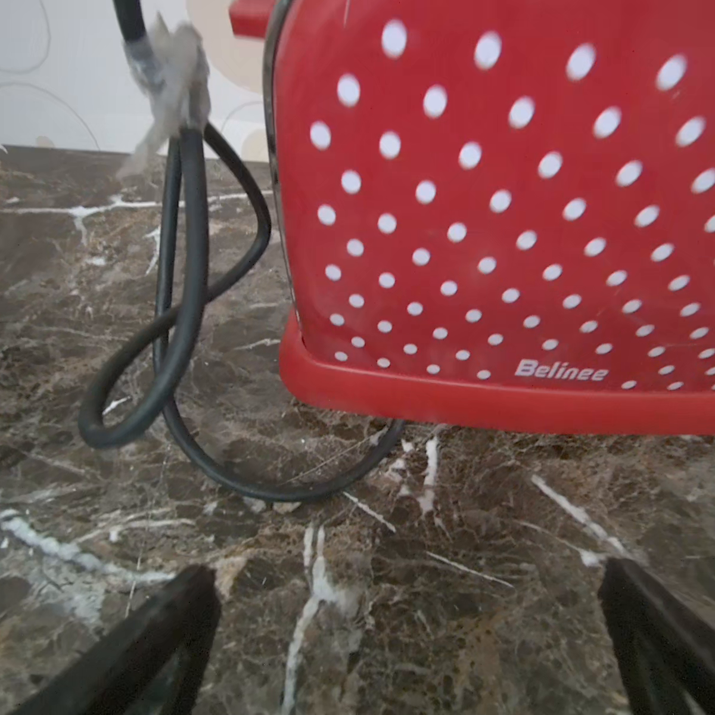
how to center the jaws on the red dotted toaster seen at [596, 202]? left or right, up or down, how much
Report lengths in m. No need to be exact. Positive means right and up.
0.06, 0.07
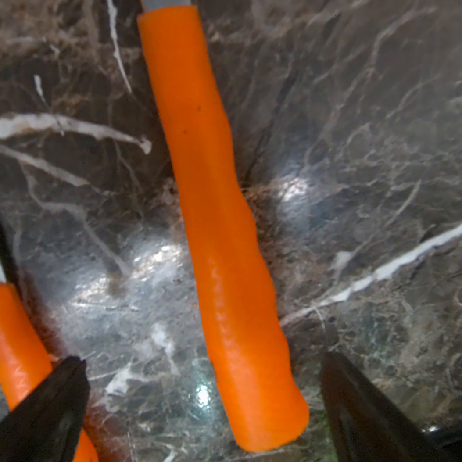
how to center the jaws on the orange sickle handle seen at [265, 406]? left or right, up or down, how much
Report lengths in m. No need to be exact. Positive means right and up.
0.02, -0.02
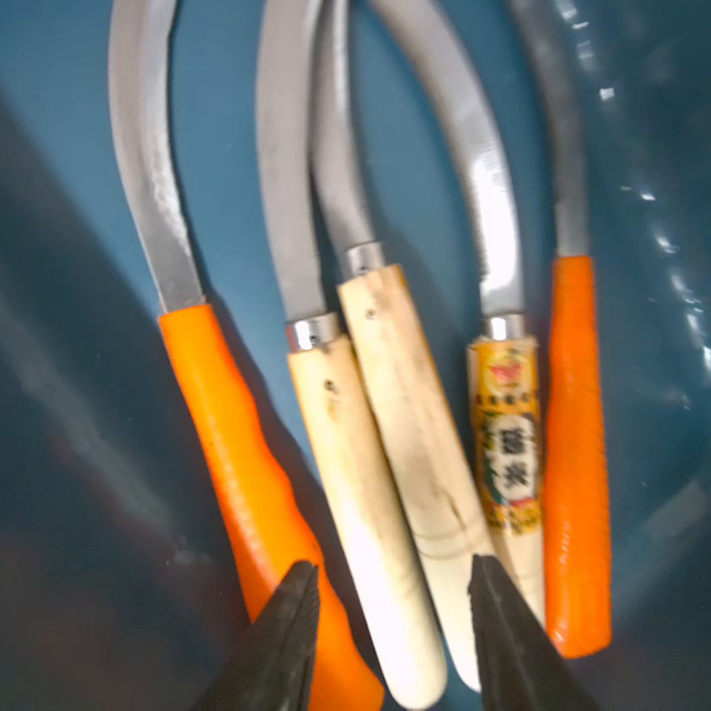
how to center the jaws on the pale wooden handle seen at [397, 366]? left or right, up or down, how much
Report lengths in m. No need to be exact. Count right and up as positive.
0.00, 0.03
